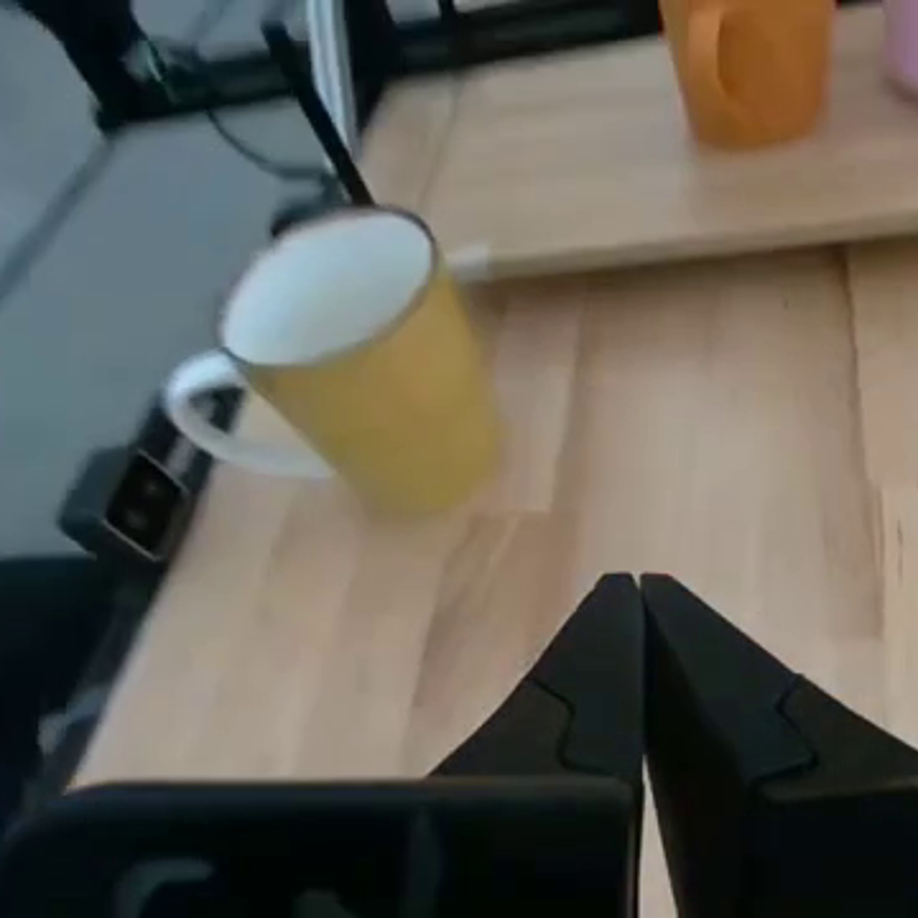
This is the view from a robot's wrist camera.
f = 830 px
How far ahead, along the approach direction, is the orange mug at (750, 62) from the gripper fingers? 32.9 cm
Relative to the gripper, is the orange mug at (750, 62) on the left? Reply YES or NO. NO
